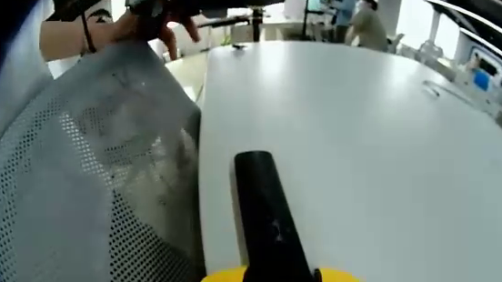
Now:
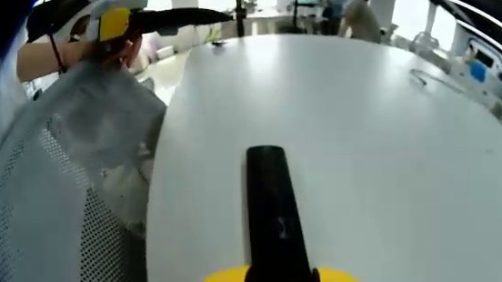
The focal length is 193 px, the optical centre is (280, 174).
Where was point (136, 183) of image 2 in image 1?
[172, 181]
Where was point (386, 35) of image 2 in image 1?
[393, 43]
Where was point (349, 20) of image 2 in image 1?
[357, 28]
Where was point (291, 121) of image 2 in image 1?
[333, 126]
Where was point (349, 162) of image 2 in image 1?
[389, 166]
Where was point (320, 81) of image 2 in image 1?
[349, 89]
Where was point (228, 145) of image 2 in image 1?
[277, 145]
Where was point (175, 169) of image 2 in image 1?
[223, 167]
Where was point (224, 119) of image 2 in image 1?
[266, 120]
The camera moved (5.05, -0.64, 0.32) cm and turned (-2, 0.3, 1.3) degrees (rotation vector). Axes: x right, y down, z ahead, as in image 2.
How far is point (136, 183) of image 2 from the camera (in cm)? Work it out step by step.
Match in image 1: (172, 181)
Lens distortion: too large to triangulate
Depth by eye ≈ 17.4 cm
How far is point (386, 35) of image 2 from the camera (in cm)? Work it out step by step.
Match in image 1: (393, 43)
Lens distortion: too large to triangulate
Depth by eye ≈ 142.1 cm
